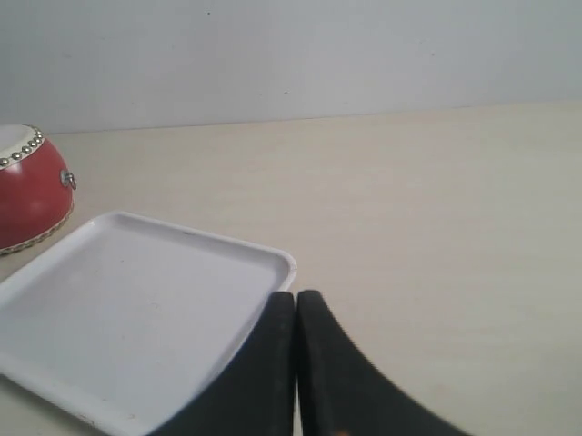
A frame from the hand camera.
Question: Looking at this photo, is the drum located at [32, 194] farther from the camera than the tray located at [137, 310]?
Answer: yes

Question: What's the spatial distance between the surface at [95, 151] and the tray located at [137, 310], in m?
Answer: 0.377 m

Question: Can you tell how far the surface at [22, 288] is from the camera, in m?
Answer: 0.421 m

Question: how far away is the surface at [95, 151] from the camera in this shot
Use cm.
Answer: 67.9 cm

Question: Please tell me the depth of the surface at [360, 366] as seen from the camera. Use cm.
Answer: 8.0 cm

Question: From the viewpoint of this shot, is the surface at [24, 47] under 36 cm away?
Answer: no

